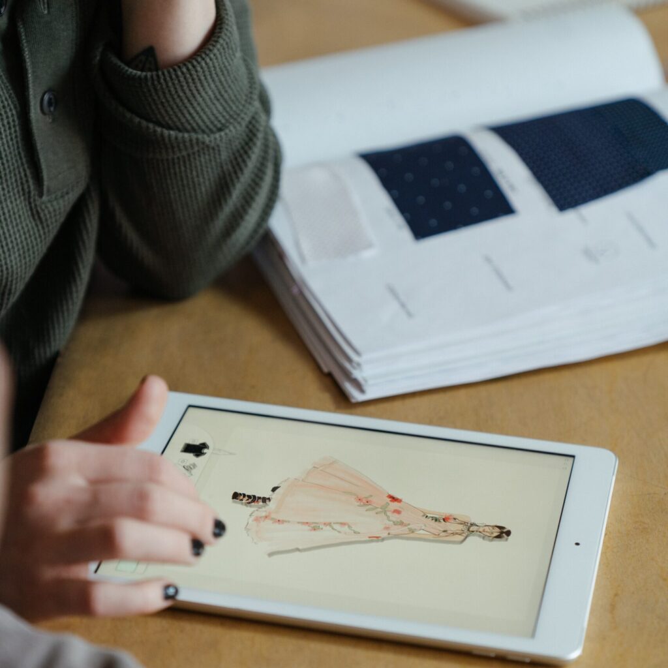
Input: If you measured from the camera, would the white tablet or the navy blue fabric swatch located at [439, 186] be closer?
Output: the white tablet
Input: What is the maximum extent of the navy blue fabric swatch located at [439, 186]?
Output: approximately 8.8cm
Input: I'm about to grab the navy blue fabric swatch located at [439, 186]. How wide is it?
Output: approximately 5.8cm
